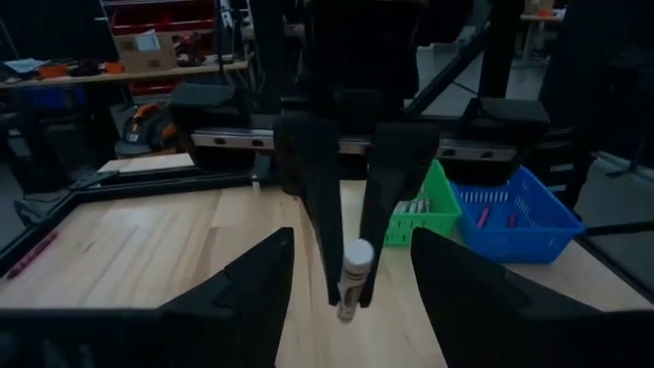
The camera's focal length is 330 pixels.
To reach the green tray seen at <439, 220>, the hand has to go right.
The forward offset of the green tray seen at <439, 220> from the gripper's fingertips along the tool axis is 0.254 m.
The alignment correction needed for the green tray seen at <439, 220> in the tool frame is 0.118 m to the right and 0.113 m down.
